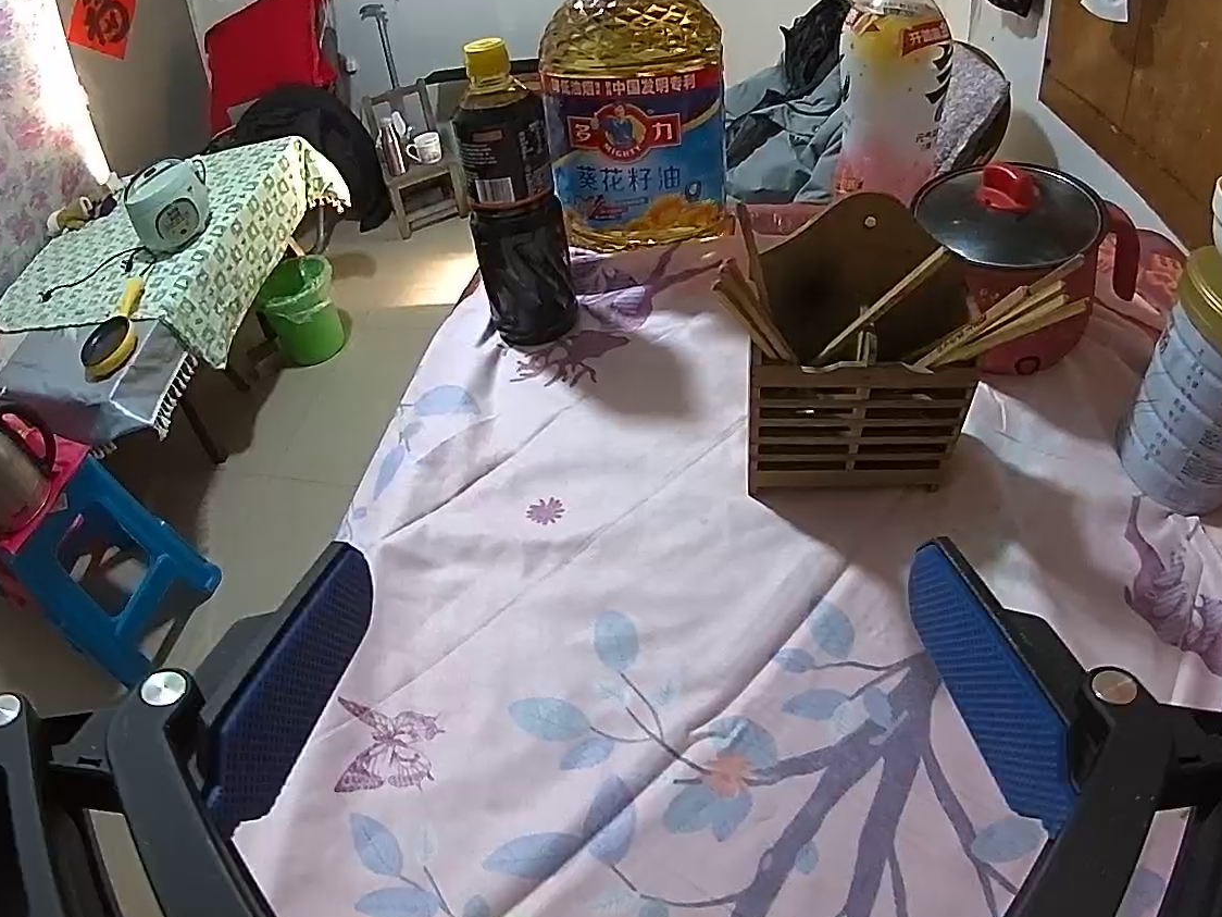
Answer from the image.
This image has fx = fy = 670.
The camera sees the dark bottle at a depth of 0.48 m.
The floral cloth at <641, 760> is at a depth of 0.32 m.
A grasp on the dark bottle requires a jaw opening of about 0.07 m.
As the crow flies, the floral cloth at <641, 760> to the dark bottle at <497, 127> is 0.44 m.
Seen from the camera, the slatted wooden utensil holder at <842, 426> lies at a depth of 0.42 m.
